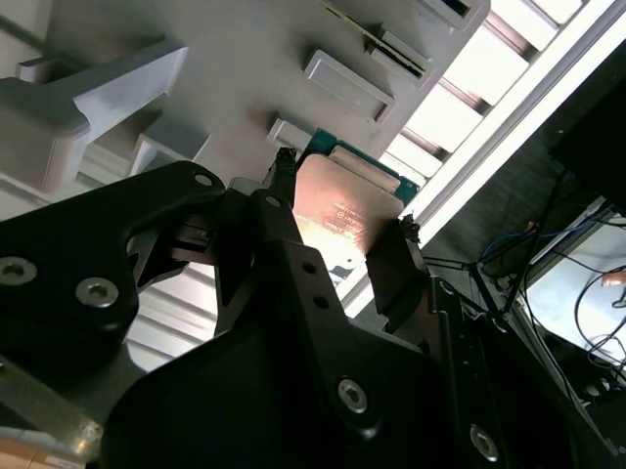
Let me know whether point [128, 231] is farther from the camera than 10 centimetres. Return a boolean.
false
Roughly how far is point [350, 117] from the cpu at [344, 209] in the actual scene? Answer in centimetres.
The segment joining point [350, 117] and the cpu at [344, 209] has a length of 12.7 centimetres.
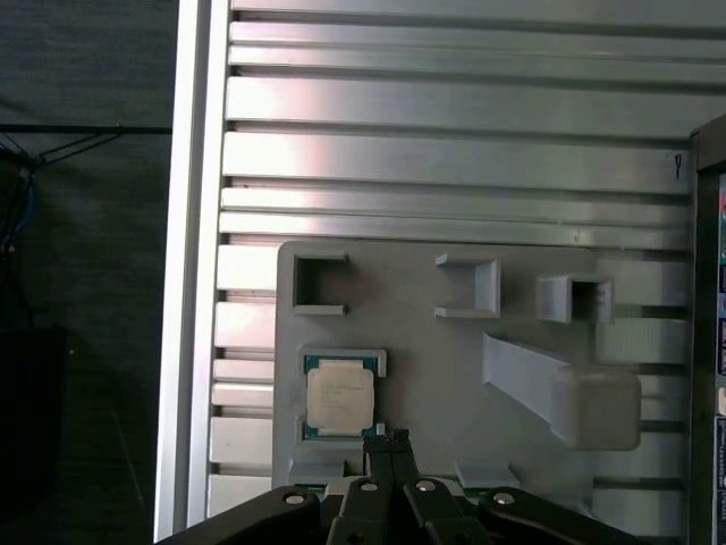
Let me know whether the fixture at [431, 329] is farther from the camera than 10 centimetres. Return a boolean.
true
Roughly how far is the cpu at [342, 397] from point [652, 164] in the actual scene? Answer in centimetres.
The segment joining the cpu at [342, 397] and point [652, 164] has a length of 26.9 centimetres.
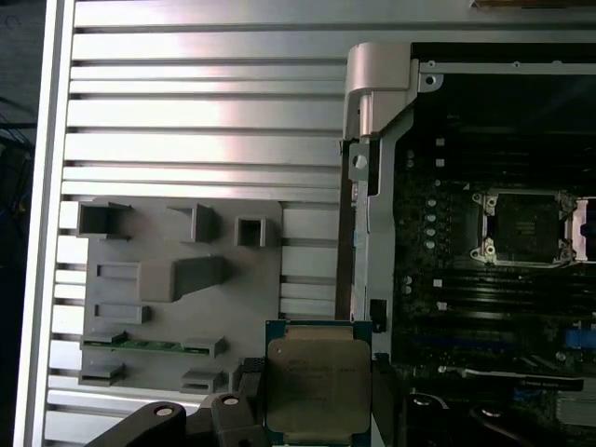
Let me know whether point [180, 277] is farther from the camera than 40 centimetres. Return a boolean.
false
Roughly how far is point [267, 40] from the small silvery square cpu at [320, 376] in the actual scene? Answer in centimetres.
The segment joining point [267, 40] and the small silvery square cpu at [320, 376] has a length of 37.9 centimetres.
